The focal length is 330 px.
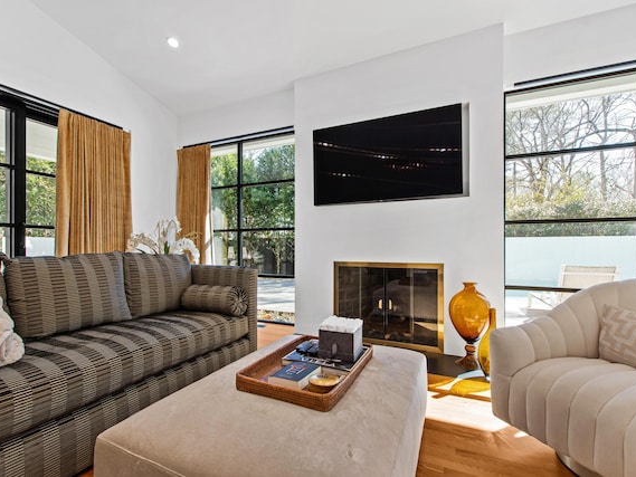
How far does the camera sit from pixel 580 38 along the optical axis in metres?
2.53

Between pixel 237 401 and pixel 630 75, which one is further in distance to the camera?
pixel 630 75

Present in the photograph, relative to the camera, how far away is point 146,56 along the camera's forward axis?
325cm

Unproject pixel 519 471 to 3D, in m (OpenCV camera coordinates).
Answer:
(0.81, 0.95, 1.34)

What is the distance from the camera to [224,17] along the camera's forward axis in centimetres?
270

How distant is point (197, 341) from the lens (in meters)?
1.86

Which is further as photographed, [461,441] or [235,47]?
[235,47]

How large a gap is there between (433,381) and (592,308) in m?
1.06

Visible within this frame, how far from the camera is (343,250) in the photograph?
124 inches

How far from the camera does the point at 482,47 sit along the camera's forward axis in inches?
104

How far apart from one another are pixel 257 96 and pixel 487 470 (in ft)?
12.6

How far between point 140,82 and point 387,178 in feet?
9.90

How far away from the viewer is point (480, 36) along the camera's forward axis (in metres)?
2.63

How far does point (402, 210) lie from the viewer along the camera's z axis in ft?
9.60

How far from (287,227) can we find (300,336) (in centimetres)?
213

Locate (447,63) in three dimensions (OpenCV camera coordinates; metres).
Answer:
(1.08, -1.47, 2.76)

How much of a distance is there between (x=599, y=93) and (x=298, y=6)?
2430mm

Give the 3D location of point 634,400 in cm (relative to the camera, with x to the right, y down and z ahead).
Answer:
(103, 53, 109)

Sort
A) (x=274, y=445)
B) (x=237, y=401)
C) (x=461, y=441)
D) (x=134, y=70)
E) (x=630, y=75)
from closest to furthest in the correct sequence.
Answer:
(x=274, y=445), (x=237, y=401), (x=461, y=441), (x=630, y=75), (x=134, y=70)

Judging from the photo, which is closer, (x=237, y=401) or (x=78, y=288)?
(x=237, y=401)

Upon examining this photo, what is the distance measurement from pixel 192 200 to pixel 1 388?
10.8 ft

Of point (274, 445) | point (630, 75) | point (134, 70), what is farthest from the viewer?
point (134, 70)

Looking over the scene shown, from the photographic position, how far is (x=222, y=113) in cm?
402
